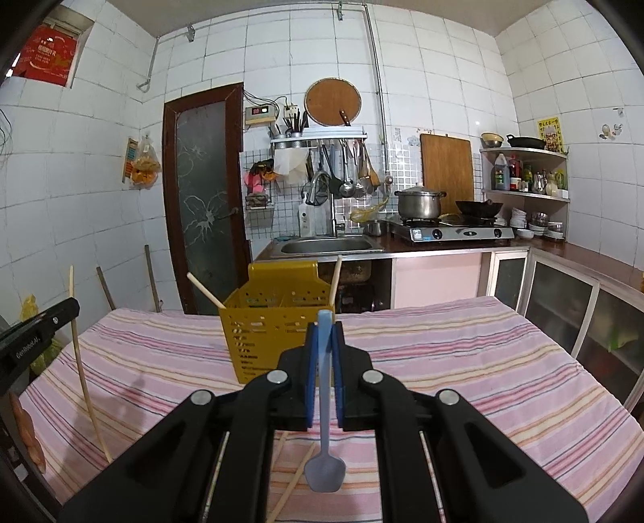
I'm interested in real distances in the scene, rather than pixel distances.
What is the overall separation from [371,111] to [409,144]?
1.129ft

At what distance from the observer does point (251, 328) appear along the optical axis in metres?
0.307

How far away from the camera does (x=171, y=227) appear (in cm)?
159.4

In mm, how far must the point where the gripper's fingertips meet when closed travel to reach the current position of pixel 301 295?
249

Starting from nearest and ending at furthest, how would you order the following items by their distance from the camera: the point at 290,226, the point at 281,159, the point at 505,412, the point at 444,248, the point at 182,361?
1. the point at 505,412
2. the point at 182,361
3. the point at 444,248
4. the point at 281,159
5. the point at 290,226

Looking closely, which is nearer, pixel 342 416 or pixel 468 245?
pixel 342 416

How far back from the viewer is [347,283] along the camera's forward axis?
121.5 centimetres

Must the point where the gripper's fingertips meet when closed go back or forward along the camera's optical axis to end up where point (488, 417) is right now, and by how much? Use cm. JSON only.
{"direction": "forward", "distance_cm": 8.3}

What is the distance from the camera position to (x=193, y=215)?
1.589 metres

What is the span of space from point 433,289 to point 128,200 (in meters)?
2.084

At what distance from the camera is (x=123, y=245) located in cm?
132.9

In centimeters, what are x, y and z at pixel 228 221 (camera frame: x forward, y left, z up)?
(160.4, 65.0, 29.7)

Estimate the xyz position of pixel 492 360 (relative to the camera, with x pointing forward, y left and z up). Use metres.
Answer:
(0.313, -0.277, -0.157)

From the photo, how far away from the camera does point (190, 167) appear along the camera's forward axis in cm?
149.4

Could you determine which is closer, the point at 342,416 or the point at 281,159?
the point at 342,416

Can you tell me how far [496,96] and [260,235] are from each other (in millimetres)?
2306

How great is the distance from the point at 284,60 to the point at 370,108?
714 mm

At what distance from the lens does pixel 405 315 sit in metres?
0.493

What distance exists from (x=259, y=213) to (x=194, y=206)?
19.88 inches

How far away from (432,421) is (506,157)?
80.99 inches

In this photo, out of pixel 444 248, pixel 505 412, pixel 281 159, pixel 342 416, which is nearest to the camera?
pixel 342 416

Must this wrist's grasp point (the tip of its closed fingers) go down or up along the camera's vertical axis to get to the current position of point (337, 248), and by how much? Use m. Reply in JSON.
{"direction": "up", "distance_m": 0.117}

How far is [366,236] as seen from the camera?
1.466 meters

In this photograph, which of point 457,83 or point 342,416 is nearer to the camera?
point 342,416

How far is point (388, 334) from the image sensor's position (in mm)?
434

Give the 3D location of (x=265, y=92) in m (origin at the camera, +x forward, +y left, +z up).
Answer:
(1.362, 0.389, 1.170)

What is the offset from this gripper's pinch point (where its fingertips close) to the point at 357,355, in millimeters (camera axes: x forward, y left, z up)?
(-35, -12, 0)
